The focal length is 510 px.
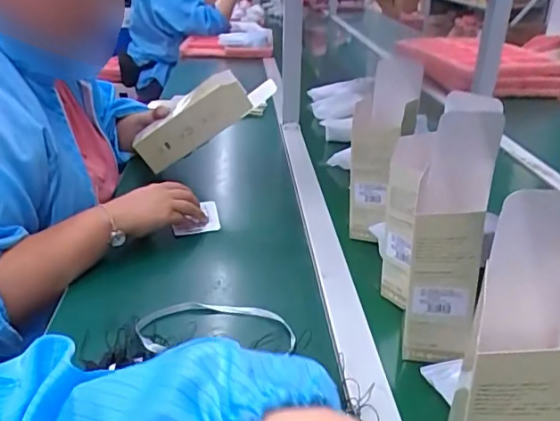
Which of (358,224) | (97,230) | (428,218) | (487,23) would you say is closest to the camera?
(428,218)

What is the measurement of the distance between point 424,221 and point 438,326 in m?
0.12

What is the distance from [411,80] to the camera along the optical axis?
69.3 centimetres

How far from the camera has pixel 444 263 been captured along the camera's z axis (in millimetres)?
462

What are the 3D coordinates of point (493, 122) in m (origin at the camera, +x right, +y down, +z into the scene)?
(0.202, -0.083, 0.479)

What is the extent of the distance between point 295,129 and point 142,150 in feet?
1.80

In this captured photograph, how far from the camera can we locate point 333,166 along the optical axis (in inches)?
42.47

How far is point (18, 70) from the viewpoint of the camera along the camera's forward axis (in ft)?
2.26

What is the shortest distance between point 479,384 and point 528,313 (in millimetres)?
79

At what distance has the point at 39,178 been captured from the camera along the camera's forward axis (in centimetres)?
64.3

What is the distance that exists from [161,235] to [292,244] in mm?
190

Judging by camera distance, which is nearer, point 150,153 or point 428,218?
point 428,218

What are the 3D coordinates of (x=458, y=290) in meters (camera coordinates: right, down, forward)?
(0.167, 0.075, 0.473)

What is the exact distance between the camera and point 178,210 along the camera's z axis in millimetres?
714

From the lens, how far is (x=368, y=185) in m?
0.71

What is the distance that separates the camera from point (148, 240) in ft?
2.29

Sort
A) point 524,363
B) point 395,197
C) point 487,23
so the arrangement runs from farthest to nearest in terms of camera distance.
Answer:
1. point 487,23
2. point 395,197
3. point 524,363

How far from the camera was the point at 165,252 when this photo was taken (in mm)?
718

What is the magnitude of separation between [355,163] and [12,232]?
0.44 meters

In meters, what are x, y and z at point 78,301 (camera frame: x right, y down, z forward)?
(-0.264, 0.118, 0.663)

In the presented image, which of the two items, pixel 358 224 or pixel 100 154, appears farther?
pixel 100 154

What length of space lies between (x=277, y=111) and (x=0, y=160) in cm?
74.6

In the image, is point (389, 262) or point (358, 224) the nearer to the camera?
point (389, 262)
